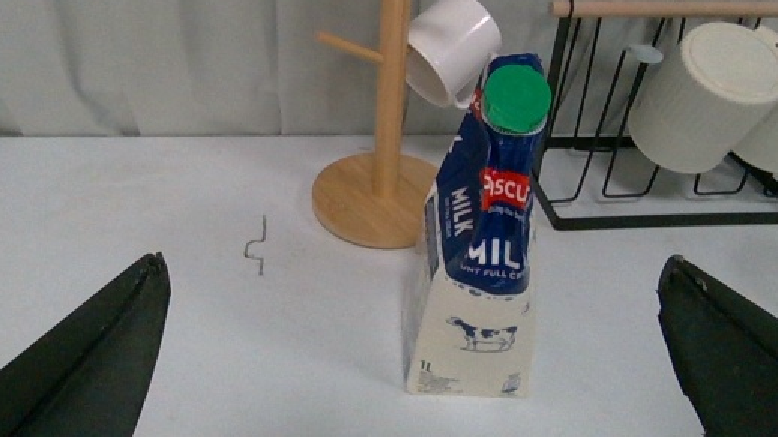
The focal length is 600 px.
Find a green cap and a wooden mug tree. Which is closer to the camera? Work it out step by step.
Green cap: pixel (517, 95), depth: about 26.6 cm
Wooden mug tree: pixel (370, 192), depth: about 51.9 cm
Compare the depths: 26.6 < 51.9
Closer: green cap
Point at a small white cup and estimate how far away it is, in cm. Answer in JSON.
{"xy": [454, 38], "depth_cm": 44.9}
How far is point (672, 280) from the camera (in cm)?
9.7
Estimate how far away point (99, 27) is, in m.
0.529
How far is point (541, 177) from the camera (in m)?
0.567
